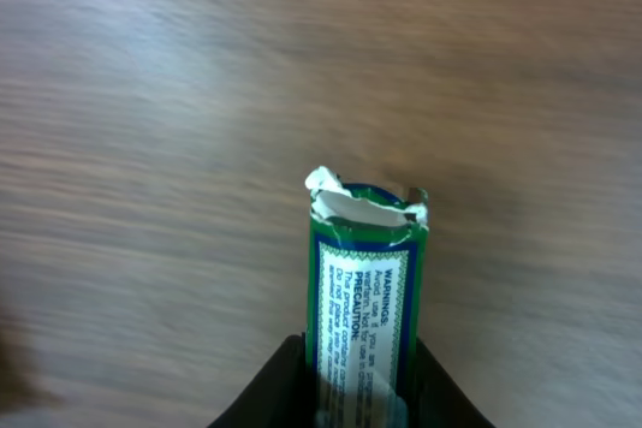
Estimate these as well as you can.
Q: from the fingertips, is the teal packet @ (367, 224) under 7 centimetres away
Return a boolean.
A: true
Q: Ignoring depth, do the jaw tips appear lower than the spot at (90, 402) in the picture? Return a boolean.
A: false
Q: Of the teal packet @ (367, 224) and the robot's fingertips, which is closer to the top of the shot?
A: the teal packet @ (367, 224)
